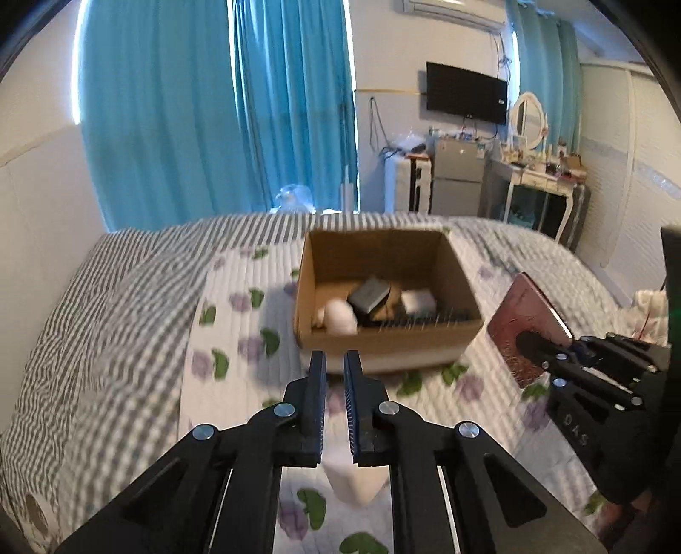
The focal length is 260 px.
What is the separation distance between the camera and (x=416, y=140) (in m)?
1.54

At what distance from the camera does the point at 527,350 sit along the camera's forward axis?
141mm

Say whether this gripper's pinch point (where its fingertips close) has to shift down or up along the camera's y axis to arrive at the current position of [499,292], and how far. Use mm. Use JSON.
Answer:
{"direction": "up", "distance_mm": 34}

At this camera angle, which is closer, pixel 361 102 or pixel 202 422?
pixel 202 422

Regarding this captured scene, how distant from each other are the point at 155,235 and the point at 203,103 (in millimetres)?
1177

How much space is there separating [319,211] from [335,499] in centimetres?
231.0

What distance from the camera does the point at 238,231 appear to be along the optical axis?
1.916 feet

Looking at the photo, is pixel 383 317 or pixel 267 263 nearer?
pixel 383 317

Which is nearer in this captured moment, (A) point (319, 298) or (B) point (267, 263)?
(A) point (319, 298)

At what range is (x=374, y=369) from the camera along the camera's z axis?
319 mm

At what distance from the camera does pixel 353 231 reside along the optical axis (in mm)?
390

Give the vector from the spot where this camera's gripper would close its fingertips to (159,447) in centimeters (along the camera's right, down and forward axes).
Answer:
(-16.3, 11.3, 4.6)

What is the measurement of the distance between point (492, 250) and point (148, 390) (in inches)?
25.90

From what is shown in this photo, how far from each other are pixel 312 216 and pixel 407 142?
139.7 centimetres

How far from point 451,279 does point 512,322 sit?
0.20 m

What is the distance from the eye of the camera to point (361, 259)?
1.403 ft

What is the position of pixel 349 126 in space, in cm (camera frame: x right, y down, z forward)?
(15.5, -135.6, 184.7)

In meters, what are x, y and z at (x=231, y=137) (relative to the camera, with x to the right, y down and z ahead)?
(-0.753, -1.173, 1.634)

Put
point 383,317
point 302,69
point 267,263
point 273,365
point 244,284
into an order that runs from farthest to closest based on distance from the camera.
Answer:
point 302,69
point 267,263
point 244,284
point 383,317
point 273,365

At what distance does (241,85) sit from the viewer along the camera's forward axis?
1.56m

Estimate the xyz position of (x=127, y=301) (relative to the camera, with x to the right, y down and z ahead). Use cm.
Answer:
(-36.3, 1.8, 36.5)

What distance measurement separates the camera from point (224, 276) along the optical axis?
1.517ft

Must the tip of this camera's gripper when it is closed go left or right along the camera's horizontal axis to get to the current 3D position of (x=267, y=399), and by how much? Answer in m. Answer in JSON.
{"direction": "left", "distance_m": 0.081}

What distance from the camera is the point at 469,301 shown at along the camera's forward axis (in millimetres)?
305

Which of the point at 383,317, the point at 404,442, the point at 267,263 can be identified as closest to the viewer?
the point at 404,442

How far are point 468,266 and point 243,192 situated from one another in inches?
77.33

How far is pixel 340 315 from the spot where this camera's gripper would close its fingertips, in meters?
0.23
